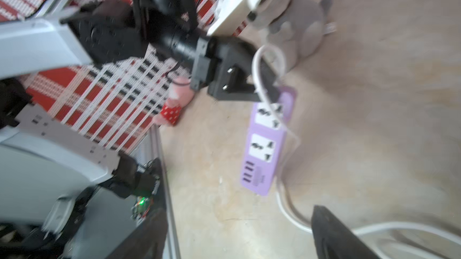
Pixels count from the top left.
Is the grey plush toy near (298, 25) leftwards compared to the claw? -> no
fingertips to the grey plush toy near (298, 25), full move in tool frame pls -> 4.9 inches to the right; 3.5 inches up; 14.0 inches forward
